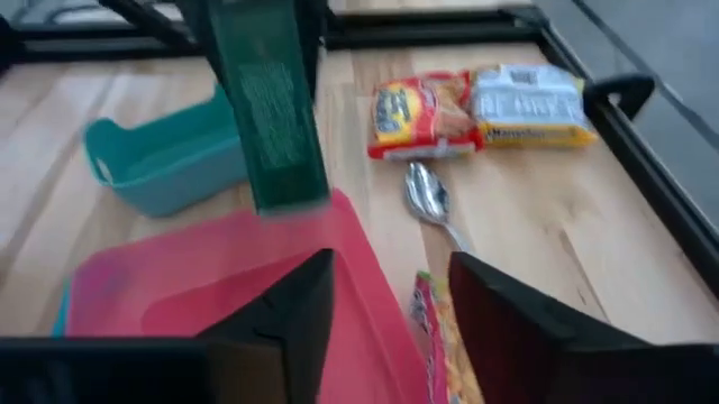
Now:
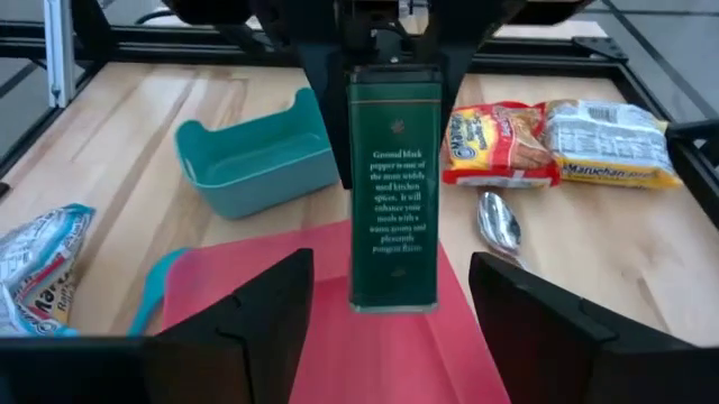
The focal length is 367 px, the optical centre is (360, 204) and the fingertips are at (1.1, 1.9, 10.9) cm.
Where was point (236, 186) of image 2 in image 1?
[153, 183]
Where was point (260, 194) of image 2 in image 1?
[181, 189]
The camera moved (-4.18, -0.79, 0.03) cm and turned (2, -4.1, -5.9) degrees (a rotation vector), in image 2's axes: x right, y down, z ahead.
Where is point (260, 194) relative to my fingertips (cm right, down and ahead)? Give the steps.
In image 1: (181, 189)
Lens distortion: small
Corrected for the turn = (181, 189) rotated by (-2, 4.1, 5.9) degrees = (214, 186)
Parallax in x = 214 - 260 = -46 px
Pixels from centre = 214 - 360 = -146 px
Depth = (focal length · move right - pixels from centre · move ahead) / parallax = (367 · (-4.18) - (-146) · 0.03) / (-46) = (-1534.06 - (-4.38)) / (-46) = -1529.68 / (-46) = 33.3 cm
Right of the camera = (x - centre x) · depth / focal length = (260 - 360) · 33.3 / 367 = -9.1 cm
Down from the camera = (y - centre y) · depth / focal length = (194 - 204) · 33.3 / 367 = -0.9 cm
From the fingertips = (right, down, depth) - fingertips = (-9.1, -0.9, 33.3) - (1.1, 1.9, 10.9) = (-10.2, -2.8, 22.4) cm
Would closing now pinch that exact spot? no
